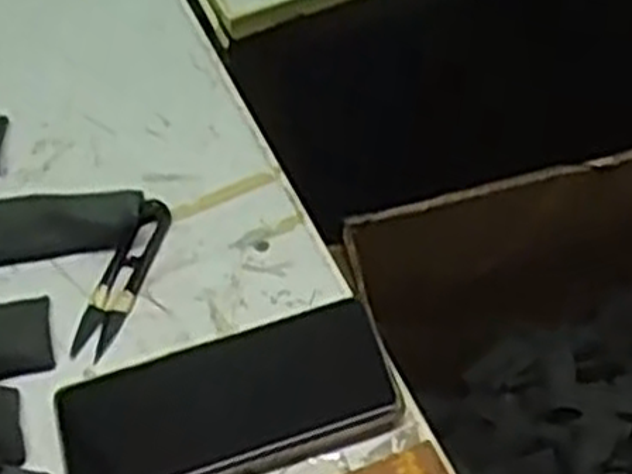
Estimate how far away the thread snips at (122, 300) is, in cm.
53.7
